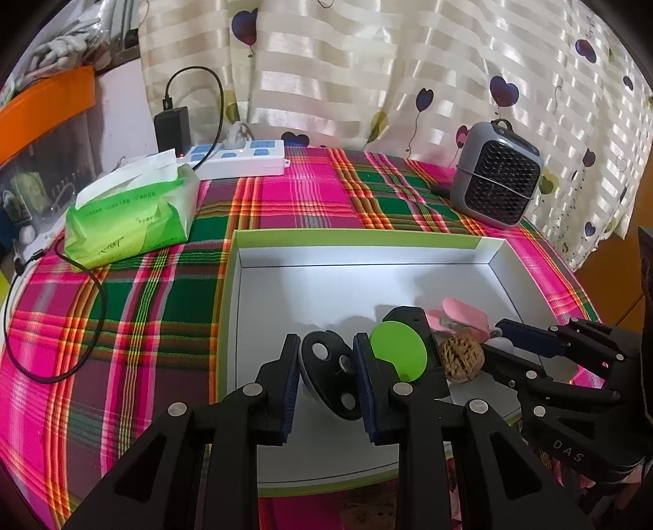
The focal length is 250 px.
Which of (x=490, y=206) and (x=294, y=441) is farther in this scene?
(x=490, y=206)

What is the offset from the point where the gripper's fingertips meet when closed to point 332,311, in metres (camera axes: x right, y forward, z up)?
(0.004, 0.034, 0.012)

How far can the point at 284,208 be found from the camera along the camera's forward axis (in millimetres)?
243

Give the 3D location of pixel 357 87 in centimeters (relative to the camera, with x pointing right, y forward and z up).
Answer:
(4.7, 30.0, 28.9)

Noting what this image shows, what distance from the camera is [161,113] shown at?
21.3 cm

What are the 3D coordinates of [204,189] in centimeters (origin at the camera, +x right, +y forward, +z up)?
(-14.2, 25.5, 10.2)

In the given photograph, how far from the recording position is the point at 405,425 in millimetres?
61

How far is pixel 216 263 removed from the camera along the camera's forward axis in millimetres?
180

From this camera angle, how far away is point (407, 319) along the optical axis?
0.144 meters

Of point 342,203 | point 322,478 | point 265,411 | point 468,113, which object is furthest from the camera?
point 468,113

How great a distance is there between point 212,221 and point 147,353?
136 millimetres

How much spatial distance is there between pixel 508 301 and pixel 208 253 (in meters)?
0.270

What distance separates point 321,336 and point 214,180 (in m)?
0.254

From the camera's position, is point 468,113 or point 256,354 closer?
point 256,354

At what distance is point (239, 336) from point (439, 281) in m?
0.159

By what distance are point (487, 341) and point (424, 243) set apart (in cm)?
9.0

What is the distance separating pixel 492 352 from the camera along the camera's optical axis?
126mm

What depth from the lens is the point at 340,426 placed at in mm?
115

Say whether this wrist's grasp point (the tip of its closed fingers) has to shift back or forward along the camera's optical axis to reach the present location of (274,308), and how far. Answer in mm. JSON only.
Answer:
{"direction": "forward", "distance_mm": 29}

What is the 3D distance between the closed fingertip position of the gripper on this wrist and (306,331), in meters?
0.024

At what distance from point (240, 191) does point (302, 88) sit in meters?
0.189

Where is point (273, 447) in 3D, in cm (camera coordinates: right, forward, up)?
(-2.7, 10.3, -8.6)

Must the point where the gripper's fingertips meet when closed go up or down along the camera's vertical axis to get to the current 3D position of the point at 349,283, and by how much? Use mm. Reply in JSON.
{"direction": "up", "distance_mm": 30}

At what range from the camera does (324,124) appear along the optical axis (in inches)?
13.71

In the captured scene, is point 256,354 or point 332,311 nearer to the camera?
point 256,354

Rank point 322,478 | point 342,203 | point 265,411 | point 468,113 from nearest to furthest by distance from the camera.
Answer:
1. point 265,411
2. point 322,478
3. point 342,203
4. point 468,113

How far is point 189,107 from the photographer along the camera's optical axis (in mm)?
269
